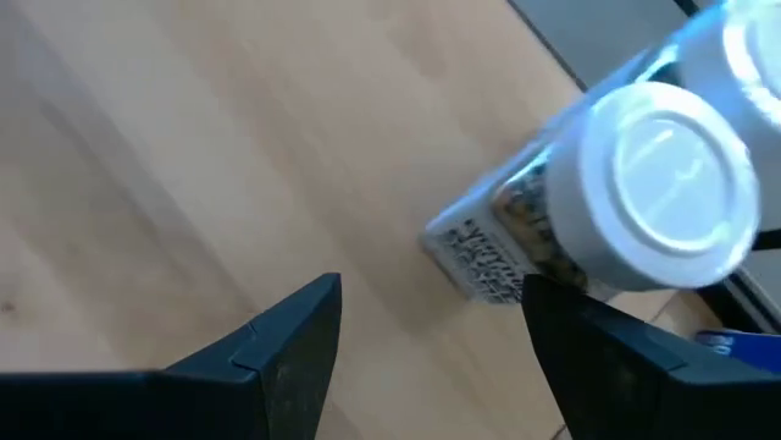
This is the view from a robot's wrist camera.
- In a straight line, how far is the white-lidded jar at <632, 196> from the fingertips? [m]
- Approx. 0.054 metres.
